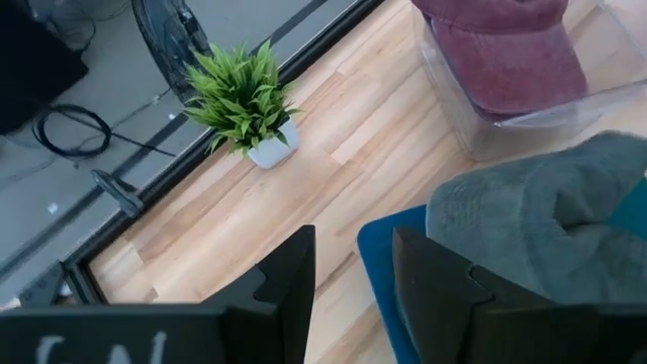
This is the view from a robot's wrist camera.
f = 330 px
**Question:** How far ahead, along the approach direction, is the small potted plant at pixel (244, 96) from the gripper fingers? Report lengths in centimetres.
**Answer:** 25.0

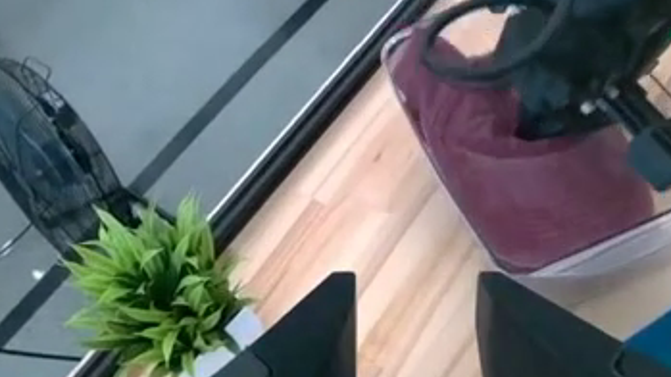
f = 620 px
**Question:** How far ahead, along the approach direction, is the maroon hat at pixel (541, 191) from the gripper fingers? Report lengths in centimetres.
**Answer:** 27.6

